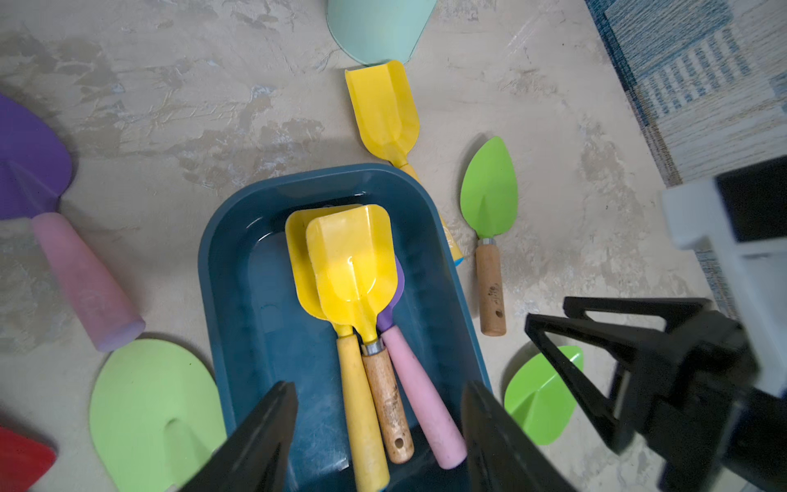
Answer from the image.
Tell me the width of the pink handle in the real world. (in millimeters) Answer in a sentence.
It measures about 23 mm.
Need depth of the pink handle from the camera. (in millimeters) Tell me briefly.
Somewhere near 211 mm.
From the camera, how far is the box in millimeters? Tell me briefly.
Roughly 215 mm.
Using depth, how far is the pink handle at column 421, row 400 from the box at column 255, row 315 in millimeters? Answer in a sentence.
They're about 143 mm apart.
